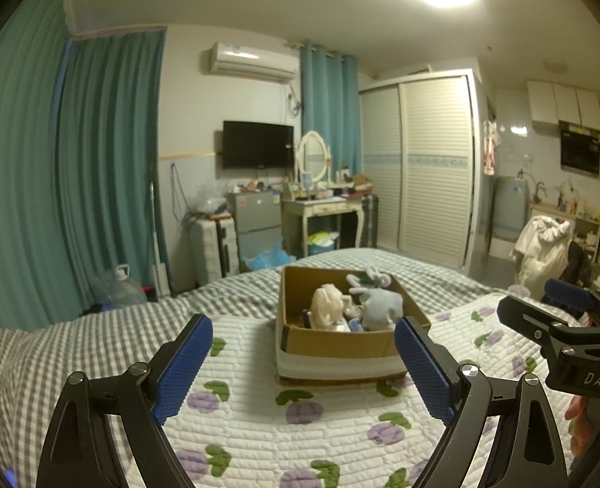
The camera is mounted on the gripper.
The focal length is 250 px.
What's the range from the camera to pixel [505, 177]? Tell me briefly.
Along the camera's viewing axis, pixel [505, 177] is 227.4 centimetres out.
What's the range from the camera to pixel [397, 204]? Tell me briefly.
Along the camera's viewing axis, pixel [397, 204] is 256.4 centimetres out.
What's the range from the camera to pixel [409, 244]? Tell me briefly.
Along the camera's viewing axis, pixel [409, 244] is 252.3 centimetres out.
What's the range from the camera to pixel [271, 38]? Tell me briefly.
Along the camera's viewing axis, pixel [271, 38] is 194.1 centimetres out.
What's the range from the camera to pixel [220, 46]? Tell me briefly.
Along the camera's viewing axis, pixel [220, 46] is 154.3 centimetres out.
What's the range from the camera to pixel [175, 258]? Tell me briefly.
Along the camera's viewing axis, pixel [175, 258] is 192.4 centimetres out.
